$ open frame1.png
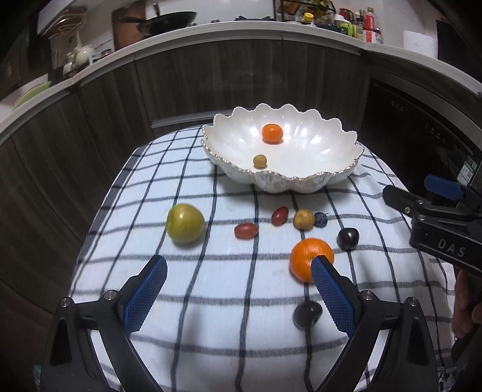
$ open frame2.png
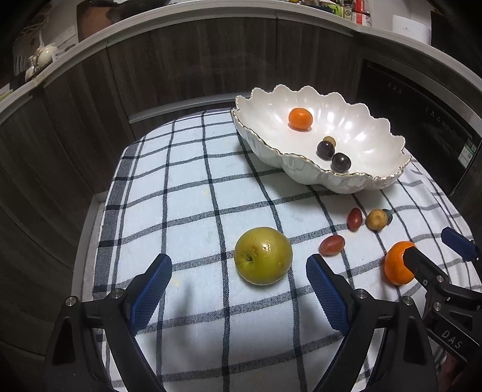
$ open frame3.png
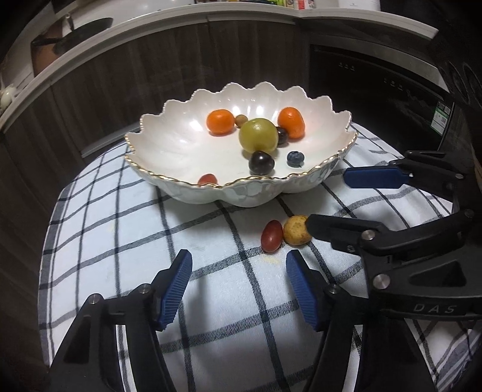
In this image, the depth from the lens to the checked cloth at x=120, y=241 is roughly 16.7 centimetres.
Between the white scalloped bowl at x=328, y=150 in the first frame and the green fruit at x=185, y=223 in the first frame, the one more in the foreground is the green fruit.
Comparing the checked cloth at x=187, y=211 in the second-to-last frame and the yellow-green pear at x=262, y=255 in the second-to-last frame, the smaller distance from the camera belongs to the yellow-green pear.
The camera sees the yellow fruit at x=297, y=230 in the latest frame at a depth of 14.2 centimetres.
